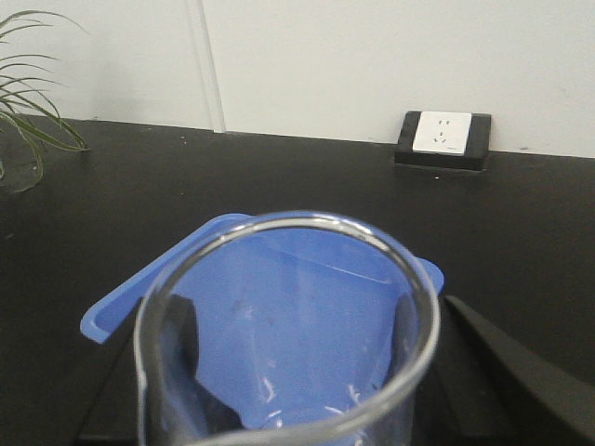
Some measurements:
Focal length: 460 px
The distance from the camera to the white wall socket is 806 mm.
A gripper closing on the white wall socket needs an opening of about 85 mm.
